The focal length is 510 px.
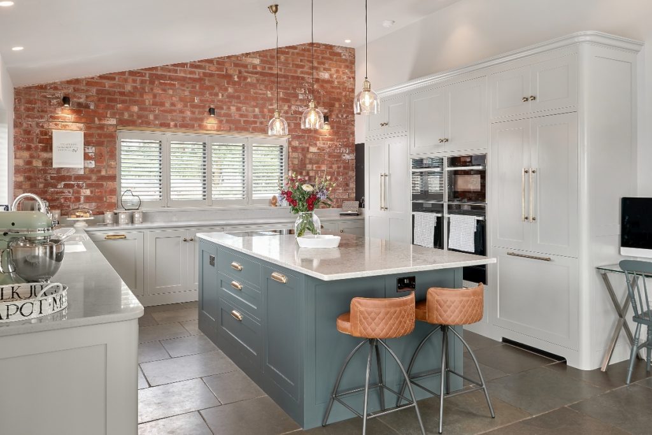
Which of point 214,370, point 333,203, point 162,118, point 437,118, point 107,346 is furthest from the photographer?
point 333,203

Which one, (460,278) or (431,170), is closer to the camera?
(460,278)

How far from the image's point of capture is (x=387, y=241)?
432 cm

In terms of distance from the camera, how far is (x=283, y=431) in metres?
2.95

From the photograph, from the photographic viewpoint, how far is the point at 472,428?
2967 mm

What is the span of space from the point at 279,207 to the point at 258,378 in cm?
396

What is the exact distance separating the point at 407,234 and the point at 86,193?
381 centimetres

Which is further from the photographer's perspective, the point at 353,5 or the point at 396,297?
the point at 353,5

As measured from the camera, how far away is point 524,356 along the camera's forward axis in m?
4.21

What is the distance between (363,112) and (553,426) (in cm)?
237

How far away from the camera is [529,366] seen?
399 cm

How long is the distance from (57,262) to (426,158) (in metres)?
3.96

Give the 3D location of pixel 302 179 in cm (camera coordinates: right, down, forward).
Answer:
(-34, -56, 744)

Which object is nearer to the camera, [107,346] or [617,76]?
[107,346]

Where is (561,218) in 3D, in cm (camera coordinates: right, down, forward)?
(185, 1, 403)

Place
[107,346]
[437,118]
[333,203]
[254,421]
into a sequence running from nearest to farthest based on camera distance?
[107,346] < [254,421] < [437,118] < [333,203]

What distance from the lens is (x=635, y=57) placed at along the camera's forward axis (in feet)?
13.5

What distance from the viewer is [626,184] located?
4109 mm

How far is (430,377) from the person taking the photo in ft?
11.3

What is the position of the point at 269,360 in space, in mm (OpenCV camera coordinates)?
(-386, 967, 3463)

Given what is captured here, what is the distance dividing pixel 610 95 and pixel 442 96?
1.60 metres

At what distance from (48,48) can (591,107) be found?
4375 mm

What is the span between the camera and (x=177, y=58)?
6.13 meters
